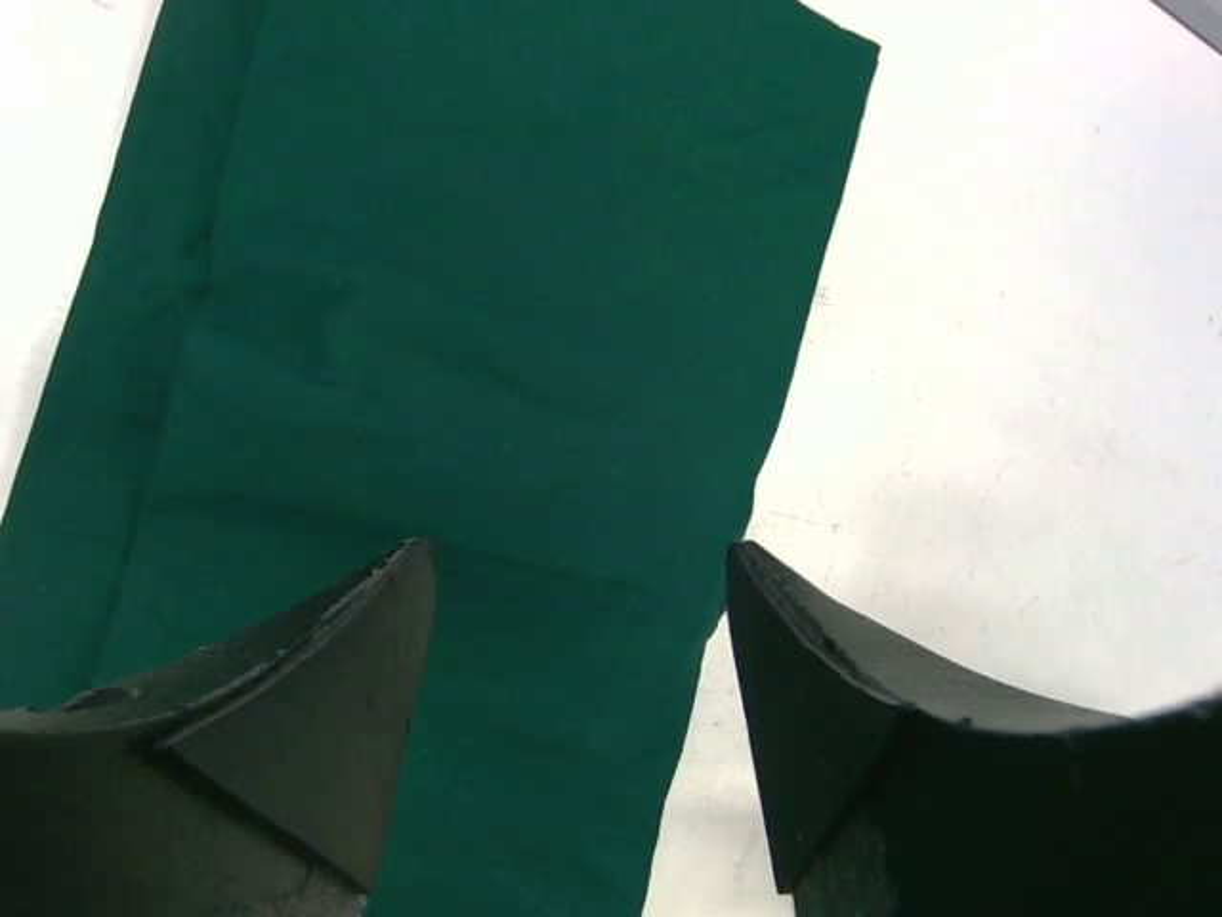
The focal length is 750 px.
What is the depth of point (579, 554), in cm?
37.6
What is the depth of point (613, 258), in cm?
36.3
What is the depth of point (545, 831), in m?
0.383
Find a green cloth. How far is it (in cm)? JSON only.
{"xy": [451, 272], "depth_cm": 33.3}
